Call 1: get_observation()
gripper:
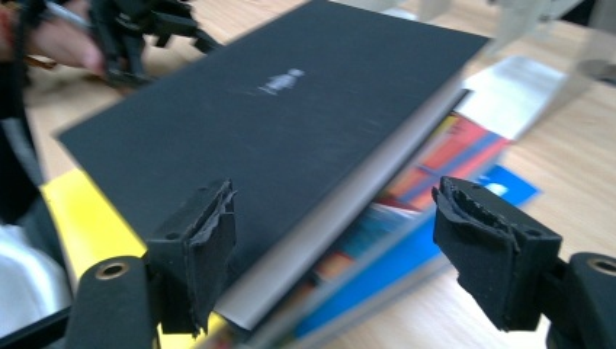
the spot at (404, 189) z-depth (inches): 7.3
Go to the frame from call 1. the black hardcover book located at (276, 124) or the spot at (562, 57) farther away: spot at (562, 57)
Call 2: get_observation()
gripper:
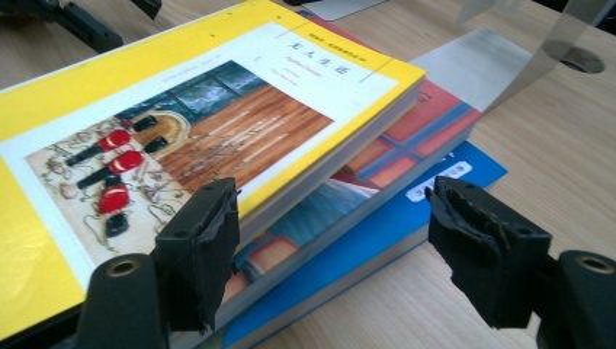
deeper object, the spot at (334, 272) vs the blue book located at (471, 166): blue book located at (471, 166)
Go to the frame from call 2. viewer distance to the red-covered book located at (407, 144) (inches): 6.5
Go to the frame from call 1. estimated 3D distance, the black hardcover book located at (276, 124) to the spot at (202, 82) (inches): 2.7
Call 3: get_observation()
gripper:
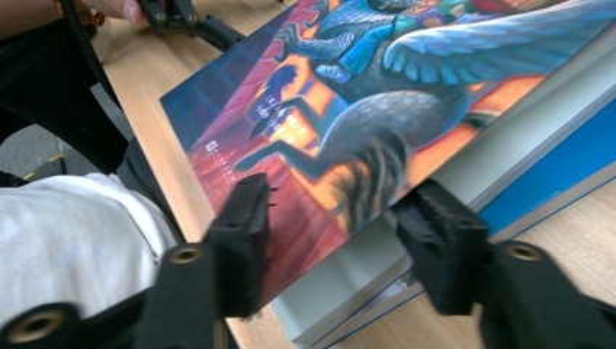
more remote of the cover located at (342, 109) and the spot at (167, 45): spot at (167, 45)
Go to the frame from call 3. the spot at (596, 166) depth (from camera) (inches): 4.6
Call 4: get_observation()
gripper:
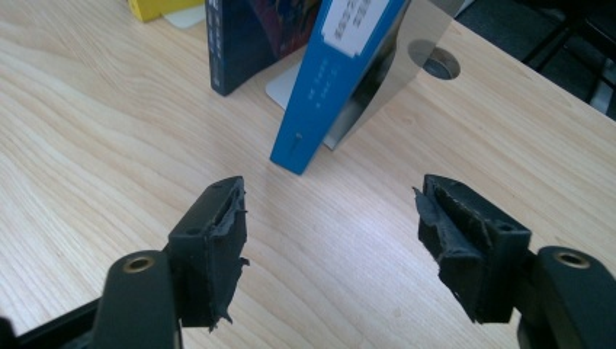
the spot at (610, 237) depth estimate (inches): 10.6
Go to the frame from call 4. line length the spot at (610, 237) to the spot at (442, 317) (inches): 7.2
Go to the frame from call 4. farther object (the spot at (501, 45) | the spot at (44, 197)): spot at (501, 45)
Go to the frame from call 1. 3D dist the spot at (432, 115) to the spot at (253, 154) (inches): 4.4
